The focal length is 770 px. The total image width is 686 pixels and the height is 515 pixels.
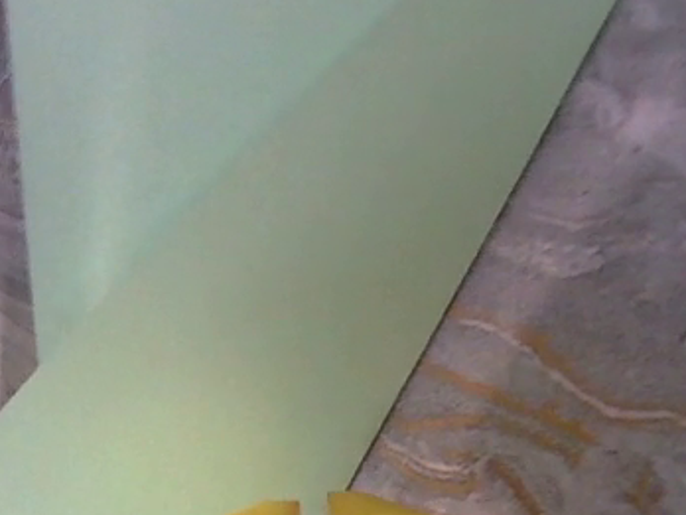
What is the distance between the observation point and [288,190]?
9.4 centimetres

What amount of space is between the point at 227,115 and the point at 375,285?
0.031 meters

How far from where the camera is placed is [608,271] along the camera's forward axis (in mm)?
76

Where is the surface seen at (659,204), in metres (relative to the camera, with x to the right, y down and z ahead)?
(0.029, -0.005, 0.072)

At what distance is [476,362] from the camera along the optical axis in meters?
0.086

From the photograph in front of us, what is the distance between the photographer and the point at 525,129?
7.8 centimetres

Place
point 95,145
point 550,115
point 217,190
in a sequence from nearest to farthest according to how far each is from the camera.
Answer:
point 550,115 → point 217,190 → point 95,145

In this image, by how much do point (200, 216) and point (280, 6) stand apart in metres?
0.029

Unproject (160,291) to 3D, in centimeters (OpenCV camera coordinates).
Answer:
(-2.5, 0.5, 10.5)

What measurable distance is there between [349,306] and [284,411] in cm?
1.7

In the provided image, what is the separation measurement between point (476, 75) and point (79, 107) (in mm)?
71

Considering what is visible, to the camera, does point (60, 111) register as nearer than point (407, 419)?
No

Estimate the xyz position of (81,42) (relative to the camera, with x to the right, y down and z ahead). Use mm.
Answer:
(-42, -34, 119)

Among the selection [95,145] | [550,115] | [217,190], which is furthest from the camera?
[95,145]

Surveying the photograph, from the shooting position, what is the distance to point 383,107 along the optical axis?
8.6 centimetres

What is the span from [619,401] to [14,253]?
0.371ft

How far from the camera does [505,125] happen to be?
79mm

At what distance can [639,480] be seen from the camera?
78 mm

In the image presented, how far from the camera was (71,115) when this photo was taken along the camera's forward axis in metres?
0.124

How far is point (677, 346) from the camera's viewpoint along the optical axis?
0.239 feet

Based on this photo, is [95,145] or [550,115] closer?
[550,115]

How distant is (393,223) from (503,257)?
0.043ft

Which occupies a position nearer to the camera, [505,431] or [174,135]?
[505,431]
